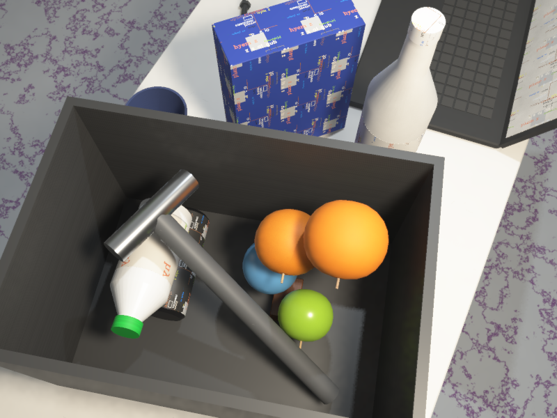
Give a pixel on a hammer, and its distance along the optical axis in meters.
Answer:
[214, 276], 0.580 meters

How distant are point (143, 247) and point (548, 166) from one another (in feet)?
5.088

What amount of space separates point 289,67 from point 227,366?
1.171ft

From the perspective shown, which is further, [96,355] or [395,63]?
[96,355]

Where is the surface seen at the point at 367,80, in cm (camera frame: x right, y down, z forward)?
(13.2, -19.0, 82.7)

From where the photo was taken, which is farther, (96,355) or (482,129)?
(482,129)

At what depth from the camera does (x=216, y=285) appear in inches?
22.90

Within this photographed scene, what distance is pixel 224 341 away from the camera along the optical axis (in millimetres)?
680

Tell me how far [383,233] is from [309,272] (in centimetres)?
21.3

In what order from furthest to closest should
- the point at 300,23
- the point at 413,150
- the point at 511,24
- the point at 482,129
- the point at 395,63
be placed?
the point at 511,24, the point at 482,129, the point at 413,150, the point at 300,23, the point at 395,63

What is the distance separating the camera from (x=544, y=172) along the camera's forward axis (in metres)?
1.760

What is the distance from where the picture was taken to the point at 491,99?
81.3 centimetres

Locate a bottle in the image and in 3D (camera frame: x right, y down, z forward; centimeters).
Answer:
(145,280), at (-13.8, 7.4, 57.9)

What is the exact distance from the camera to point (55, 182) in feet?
1.806

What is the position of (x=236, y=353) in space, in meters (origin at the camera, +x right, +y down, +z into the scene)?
(-0.051, 0.174, 0.675)

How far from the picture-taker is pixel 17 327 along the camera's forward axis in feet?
1.725

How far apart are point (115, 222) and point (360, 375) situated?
36.6 cm

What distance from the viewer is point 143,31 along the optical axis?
1.985 m

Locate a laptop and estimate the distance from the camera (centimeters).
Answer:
(477,66), 83.8 centimeters

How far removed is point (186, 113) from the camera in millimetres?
725
